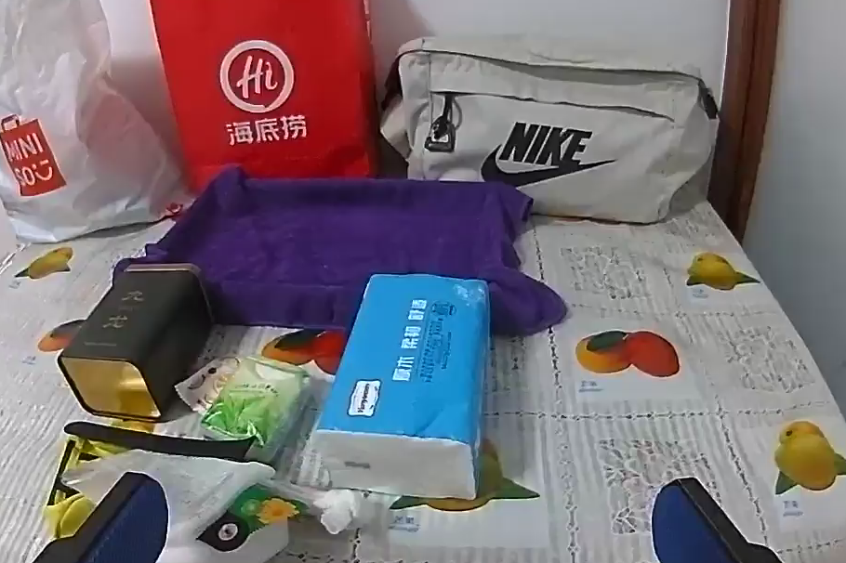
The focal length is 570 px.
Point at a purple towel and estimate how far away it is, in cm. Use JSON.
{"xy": [283, 251], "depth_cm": 56.5}
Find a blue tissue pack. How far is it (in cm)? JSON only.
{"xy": [401, 414], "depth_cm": 31.5}
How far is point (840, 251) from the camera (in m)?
0.512
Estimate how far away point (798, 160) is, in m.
0.580
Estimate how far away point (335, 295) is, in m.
0.452
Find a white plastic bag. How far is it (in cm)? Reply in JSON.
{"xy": [75, 159], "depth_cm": 54.6}
